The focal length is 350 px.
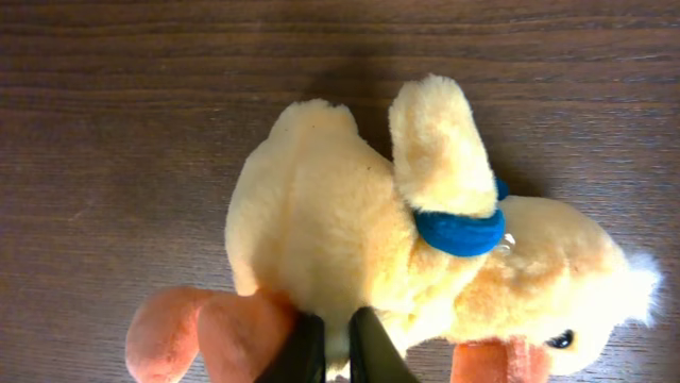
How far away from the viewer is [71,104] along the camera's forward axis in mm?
142

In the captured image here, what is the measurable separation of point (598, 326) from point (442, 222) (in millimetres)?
64

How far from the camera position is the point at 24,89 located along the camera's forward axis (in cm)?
14.4

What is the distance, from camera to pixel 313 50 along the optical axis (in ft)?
0.40

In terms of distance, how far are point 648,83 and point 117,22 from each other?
18.8 cm

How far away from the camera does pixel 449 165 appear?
0.291 feet

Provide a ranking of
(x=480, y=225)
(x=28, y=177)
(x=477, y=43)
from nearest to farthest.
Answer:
(x=480, y=225) → (x=477, y=43) → (x=28, y=177)

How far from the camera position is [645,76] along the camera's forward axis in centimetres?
10.9

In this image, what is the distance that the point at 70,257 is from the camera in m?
0.16

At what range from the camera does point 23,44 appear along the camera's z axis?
0.14 metres

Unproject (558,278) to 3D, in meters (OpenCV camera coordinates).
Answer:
(0.062, 0.024, 0.097)

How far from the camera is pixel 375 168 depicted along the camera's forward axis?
0.09 m

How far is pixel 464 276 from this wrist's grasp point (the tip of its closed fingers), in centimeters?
3.8

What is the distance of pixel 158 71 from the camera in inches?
5.25

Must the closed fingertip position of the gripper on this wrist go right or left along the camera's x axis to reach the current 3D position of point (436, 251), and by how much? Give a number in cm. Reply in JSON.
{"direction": "right", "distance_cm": 2.7}

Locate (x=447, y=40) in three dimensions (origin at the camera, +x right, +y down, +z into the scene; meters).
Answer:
(0.036, -0.051, 0.115)

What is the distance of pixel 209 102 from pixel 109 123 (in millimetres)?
46

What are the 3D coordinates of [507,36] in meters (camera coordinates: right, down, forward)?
(0.054, -0.051, 0.112)

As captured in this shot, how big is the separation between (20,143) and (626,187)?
24.2cm

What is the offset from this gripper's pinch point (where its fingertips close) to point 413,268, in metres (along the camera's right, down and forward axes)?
(0.021, -0.013, 0.001)

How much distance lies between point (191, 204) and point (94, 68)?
66 mm

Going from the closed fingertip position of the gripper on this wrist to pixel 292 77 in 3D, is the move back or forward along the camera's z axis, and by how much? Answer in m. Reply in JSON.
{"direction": "forward", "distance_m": 0.031}

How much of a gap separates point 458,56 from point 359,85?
0.04 metres

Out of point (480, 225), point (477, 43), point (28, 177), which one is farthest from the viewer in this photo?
point (28, 177)

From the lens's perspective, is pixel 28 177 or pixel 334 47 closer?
pixel 334 47

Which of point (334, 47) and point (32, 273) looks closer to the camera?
point (334, 47)

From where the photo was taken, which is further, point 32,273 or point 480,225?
point 32,273
